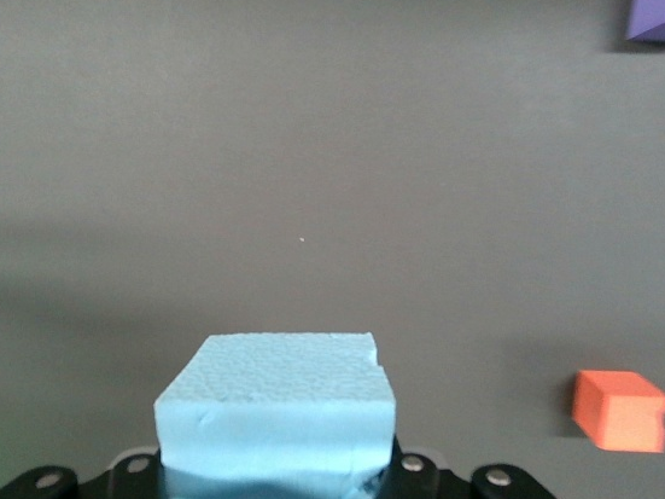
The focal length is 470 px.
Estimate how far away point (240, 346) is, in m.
0.15
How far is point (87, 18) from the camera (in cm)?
49.6
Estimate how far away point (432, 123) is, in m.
0.49
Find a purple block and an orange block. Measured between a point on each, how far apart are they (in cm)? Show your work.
Purple block: at (660, 17), depth ≈ 41.1 cm
Orange block: at (620, 410), depth ≈ 47.2 cm
Difference in the image plane ≈ 36.7 cm
Depth difference = 47.2 - 41.1 = 6.1 cm
Distance = √(difference in the image plane² + depth difference²) = √(36.7² + 6.1²) = 37.2 cm
